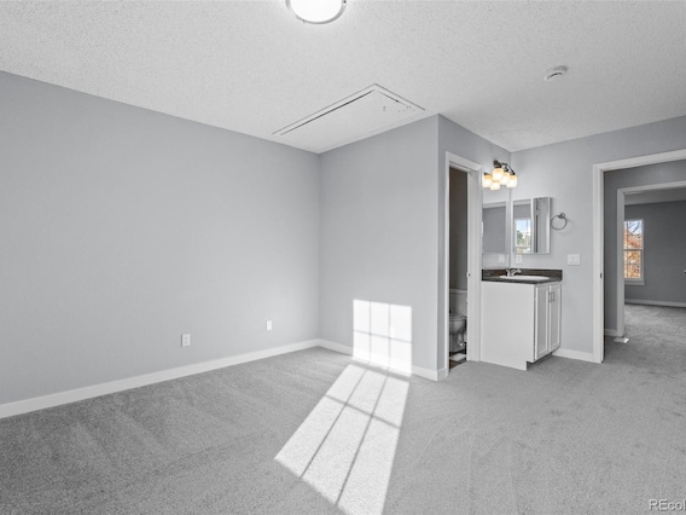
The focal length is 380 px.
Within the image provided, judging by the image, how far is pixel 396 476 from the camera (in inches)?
78.7

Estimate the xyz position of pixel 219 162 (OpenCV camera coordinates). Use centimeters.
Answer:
(-129, -99, 396)

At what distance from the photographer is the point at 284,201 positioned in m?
4.54

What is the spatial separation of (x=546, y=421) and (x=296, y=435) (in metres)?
1.72

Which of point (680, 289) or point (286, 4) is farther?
point (680, 289)

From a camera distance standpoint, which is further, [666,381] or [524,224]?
[524,224]

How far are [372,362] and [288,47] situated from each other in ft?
10.1

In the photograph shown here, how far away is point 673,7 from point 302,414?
331 cm

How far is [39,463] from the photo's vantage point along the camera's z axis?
214 centimetres

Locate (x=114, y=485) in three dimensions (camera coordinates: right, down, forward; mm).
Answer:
(-1172, 1166, 1939)

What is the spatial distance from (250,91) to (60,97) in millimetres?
1480

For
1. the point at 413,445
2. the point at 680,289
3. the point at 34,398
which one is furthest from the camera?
the point at 680,289

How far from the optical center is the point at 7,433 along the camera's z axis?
97.9 inches

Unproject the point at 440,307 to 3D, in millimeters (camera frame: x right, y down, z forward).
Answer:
(919, 474, 3598)

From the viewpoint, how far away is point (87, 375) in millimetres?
3116

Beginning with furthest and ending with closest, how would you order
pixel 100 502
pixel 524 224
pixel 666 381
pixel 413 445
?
pixel 524 224 → pixel 666 381 → pixel 413 445 → pixel 100 502

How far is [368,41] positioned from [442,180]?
159 cm

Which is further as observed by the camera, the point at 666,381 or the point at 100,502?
the point at 666,381

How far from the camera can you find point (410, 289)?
12.5ft

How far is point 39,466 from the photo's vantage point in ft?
6.94

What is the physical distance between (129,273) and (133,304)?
0.27 metres

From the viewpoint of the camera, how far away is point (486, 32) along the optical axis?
2269mm

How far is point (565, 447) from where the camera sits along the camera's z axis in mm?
2284
